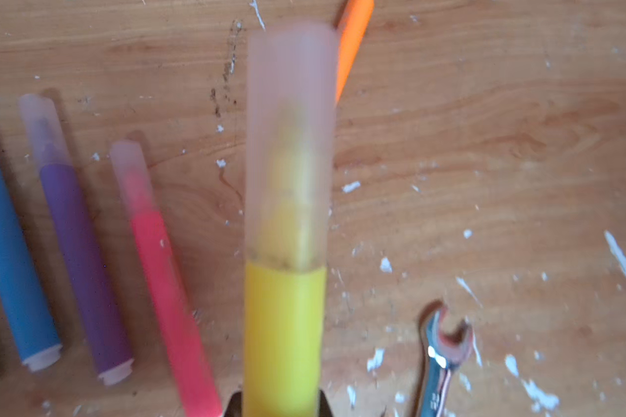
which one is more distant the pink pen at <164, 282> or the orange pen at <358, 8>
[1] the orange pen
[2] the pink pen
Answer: [1] the orange pen
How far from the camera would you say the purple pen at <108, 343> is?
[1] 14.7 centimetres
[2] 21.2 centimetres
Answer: [1] 14.7 centimetres
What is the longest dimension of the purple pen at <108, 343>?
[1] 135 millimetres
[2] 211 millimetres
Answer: [1] 135 millimetres
